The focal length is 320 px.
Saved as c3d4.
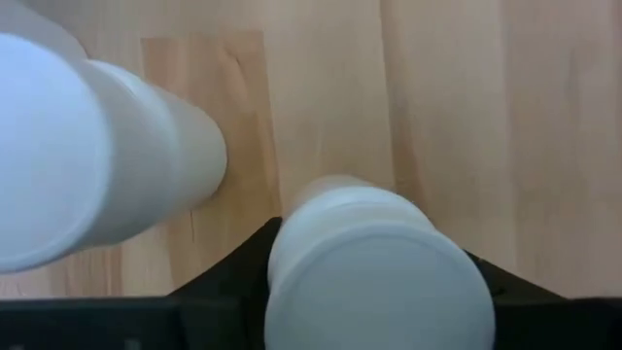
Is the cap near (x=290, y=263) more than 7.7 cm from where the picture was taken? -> no
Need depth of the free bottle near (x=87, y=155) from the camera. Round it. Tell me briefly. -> 5 cm from the camera.
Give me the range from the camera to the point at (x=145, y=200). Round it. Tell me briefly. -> Roughly 6 cm.
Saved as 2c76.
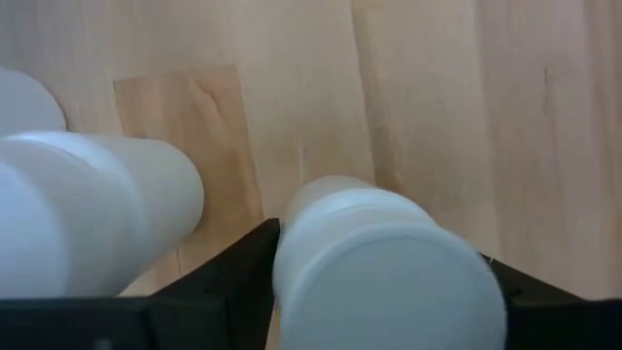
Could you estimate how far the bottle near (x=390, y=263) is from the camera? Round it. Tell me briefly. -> Close to 5 cm.
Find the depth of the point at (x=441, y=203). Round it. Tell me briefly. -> Looks like 13 cm.
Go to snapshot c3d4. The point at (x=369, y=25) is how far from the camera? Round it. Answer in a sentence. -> Its depth is about 12 cm.
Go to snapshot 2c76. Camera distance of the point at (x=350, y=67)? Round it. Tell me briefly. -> Maybe 12 cm.
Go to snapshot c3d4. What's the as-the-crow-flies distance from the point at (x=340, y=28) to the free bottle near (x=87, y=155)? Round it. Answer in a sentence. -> That's roughly 10 cm.
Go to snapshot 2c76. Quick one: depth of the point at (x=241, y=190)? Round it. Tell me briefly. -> 12 cm.
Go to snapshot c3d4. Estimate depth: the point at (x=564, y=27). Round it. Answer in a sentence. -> That's 12 cm.
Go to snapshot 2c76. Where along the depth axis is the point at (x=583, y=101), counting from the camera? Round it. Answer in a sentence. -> It's about 13 cm away.
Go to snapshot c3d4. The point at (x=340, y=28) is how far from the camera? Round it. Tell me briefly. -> Around 12 cm.
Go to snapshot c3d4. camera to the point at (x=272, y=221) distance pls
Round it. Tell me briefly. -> Approximately 10 cm.
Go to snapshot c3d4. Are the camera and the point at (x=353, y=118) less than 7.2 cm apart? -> no
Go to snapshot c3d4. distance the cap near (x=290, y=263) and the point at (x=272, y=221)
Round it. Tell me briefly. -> About 5 cm.
